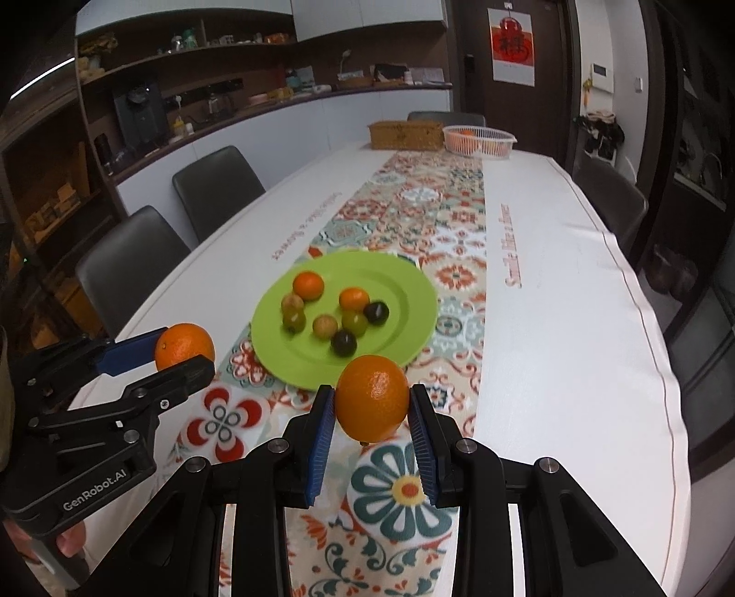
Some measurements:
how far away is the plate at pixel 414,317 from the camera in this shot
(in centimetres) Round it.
31 cm
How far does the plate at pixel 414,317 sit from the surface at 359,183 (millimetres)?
493 mm
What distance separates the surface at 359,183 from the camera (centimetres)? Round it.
66 cm
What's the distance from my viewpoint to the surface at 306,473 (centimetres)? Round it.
7 cm
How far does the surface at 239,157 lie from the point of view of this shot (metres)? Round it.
1.01 m
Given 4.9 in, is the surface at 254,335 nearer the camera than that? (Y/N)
N
